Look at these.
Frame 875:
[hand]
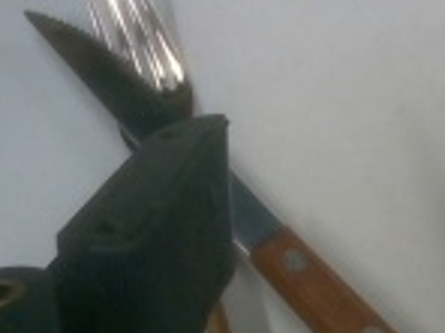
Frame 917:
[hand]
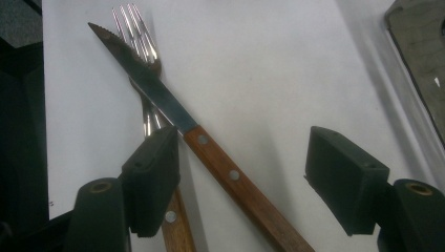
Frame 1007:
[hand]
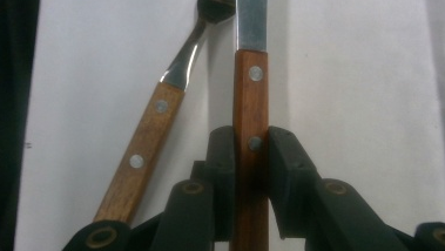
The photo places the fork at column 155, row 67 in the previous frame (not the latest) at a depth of 15.8 cm.
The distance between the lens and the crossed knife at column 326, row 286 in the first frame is 16.3 cm.
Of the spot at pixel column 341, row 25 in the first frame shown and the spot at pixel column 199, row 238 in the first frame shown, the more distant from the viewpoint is the spot at pixel column 341, row 25 in the first frame shown.
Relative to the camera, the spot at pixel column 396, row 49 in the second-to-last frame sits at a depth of 15.1 cm.
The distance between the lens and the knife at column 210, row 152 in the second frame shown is 13.2 cm.
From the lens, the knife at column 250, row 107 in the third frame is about 9.6 cm away.
